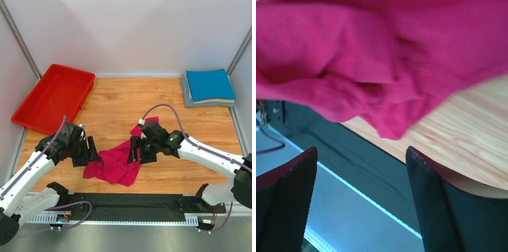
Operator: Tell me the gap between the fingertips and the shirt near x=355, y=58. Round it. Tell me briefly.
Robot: 0.08 m away.
